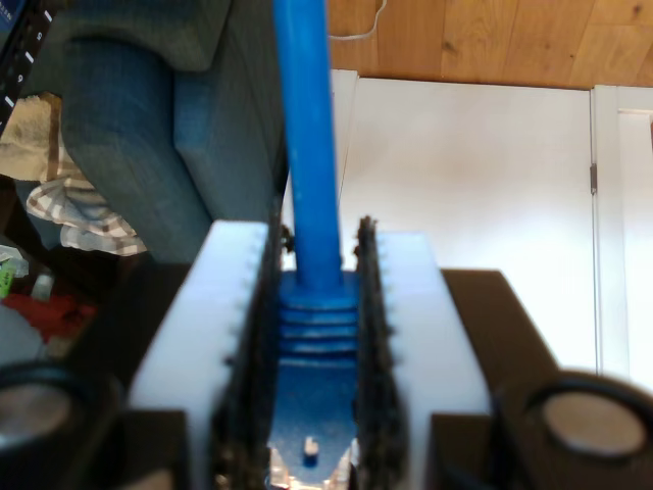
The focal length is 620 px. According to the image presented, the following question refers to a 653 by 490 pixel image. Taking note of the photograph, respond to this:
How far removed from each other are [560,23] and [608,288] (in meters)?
0.729

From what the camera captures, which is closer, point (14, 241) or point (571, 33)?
point (571, 33)

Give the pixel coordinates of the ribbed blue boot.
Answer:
(318, 328)

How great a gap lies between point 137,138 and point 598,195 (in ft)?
4.227

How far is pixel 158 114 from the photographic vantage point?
1.143m

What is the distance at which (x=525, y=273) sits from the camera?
1.691m

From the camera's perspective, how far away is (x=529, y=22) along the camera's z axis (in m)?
1.727

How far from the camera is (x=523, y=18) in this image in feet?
5.639

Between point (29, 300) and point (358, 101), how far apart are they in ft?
7.002

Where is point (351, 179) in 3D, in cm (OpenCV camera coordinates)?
(5.3, -19.4, 189.6)

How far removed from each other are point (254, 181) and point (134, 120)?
530 millimetres

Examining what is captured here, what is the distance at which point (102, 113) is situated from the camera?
1.068 meters

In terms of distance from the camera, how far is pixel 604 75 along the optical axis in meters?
1.853

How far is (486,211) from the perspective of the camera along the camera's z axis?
5.862 feet

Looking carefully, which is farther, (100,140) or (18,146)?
(18,146)

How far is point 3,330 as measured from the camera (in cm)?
344.7

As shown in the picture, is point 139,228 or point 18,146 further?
point 18,146

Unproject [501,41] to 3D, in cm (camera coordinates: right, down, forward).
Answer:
(48.2, -58.0, 180.2)
